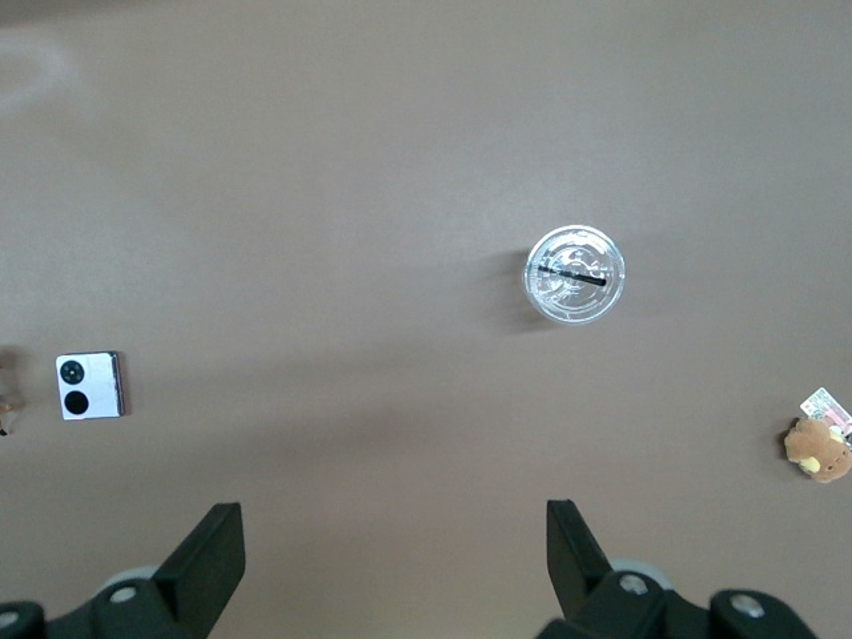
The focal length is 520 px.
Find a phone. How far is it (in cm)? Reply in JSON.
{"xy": [87, 376], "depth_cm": 65.7}
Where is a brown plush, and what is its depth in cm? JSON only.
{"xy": [818, 449], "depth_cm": 62.7}
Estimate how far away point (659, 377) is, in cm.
64.9
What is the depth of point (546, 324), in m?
0.648
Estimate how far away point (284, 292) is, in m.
0.655
